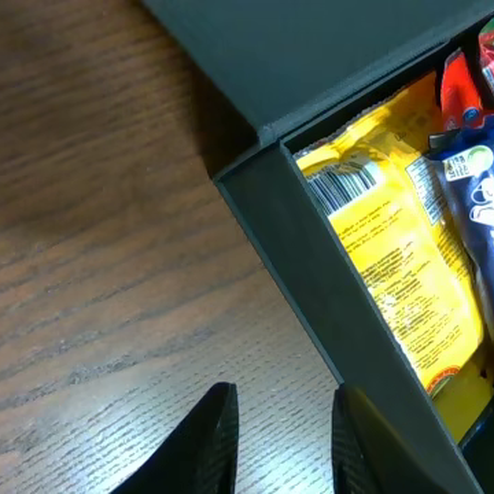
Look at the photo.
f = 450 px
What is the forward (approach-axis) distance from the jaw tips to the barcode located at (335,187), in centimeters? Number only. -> 10.7
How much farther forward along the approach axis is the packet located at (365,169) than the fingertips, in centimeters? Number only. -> 11.4
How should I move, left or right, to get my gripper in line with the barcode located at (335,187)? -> right
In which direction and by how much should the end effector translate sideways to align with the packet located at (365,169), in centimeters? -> right 3.6
